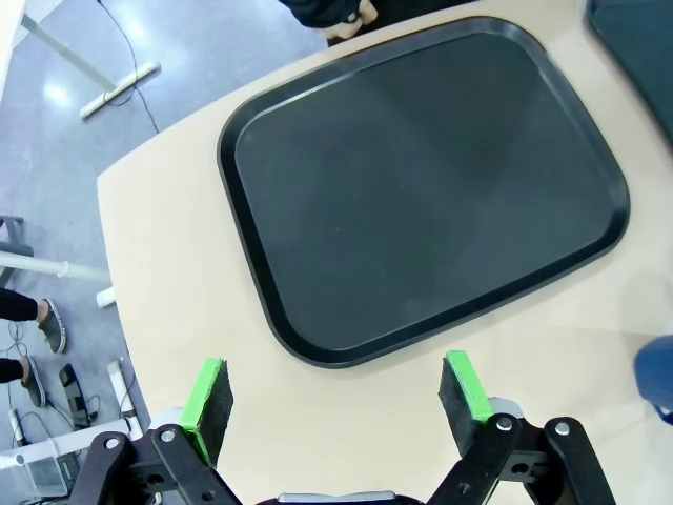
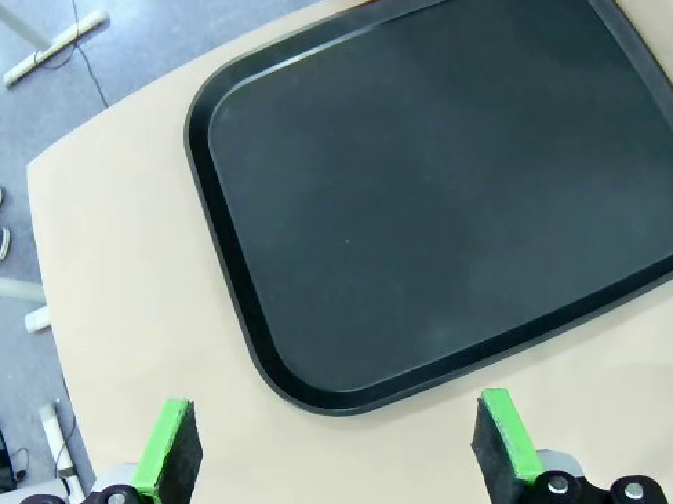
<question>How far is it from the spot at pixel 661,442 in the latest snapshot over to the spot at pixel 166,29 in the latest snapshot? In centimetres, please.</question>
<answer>168.6 cm</answer>
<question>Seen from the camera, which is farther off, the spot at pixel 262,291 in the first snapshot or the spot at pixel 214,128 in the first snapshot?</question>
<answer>the spot at pixel 214,128 in the first snapshot</answer>
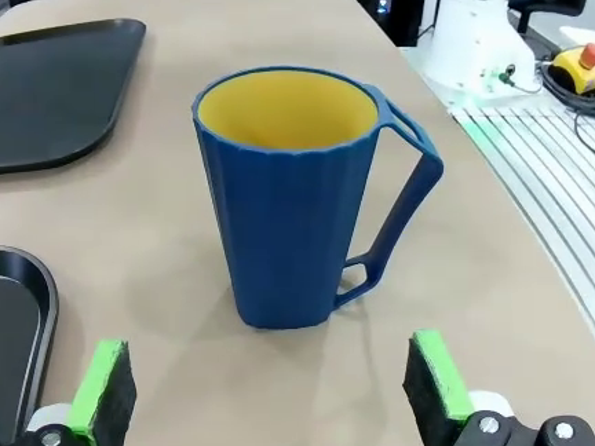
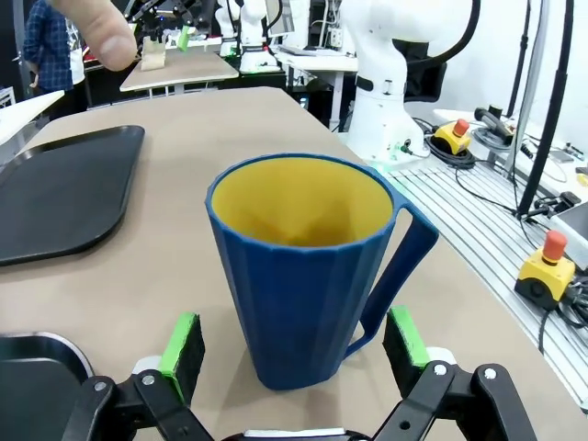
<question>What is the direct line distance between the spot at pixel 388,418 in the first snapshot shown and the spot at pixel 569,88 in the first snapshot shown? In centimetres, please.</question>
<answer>34.7 cm</answer>
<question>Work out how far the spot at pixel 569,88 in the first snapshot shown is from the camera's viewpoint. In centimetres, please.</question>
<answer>29.2 cm</answer>
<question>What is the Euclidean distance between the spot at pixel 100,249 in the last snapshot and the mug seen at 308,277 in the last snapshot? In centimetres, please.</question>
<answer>24.7 cm</answer>
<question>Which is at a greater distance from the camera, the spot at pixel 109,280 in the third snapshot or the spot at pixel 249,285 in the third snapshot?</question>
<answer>the spot at pixel 109,280 in the third snapshot</answer>
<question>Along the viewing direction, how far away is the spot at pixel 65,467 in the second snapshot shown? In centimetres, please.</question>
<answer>123.5 cm</answer>
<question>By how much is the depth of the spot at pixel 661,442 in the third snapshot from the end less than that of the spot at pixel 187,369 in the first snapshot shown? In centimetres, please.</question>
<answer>6.7 cm</answer>
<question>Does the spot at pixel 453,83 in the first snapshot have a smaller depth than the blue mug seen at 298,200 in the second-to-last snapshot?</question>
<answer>nope</answer>
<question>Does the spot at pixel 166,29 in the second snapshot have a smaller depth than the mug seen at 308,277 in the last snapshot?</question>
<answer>nope</answer>
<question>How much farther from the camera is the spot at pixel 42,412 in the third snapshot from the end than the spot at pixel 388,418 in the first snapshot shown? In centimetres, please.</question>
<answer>98.4 cm</answer>
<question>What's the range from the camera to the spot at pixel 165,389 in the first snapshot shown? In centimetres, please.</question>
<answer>33.2 cm</answer>
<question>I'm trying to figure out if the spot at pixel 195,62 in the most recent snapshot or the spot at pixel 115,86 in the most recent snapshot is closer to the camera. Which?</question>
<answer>the spot at pixel 195,62 in the most recent snapshot</answer>
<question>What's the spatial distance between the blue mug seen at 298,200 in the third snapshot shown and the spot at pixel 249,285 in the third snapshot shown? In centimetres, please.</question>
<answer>6.3 cm</answer>
